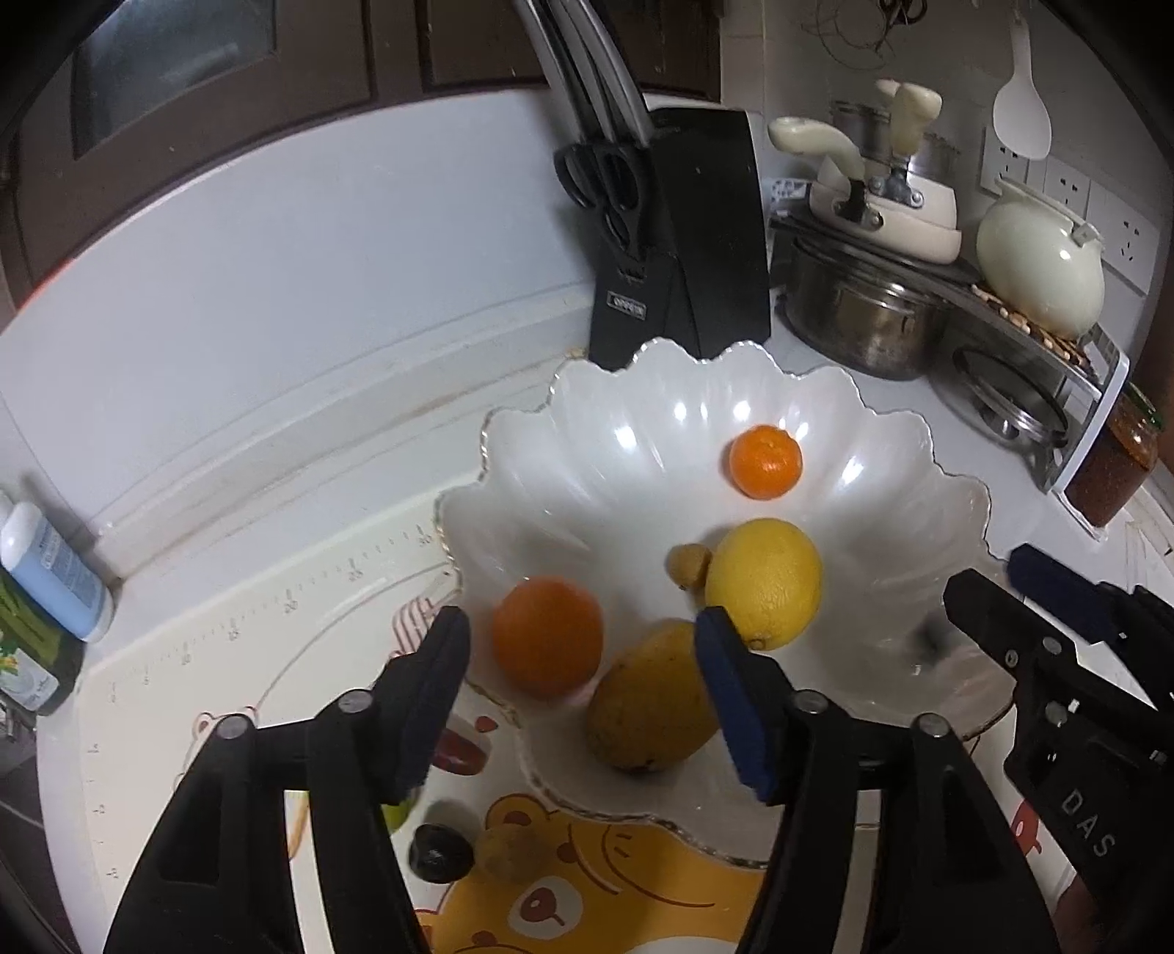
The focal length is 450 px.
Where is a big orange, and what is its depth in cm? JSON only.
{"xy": [547, 635], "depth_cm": 14.8}
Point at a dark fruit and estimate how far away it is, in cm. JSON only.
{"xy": [439, 852], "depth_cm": 13.1}
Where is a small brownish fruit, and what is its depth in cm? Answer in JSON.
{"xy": [688, 566], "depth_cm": 21.4}
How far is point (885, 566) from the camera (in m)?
0.219
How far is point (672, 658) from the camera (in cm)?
16.3
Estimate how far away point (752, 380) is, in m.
0.275
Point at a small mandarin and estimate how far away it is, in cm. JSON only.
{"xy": [765, 461], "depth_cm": 24.5}
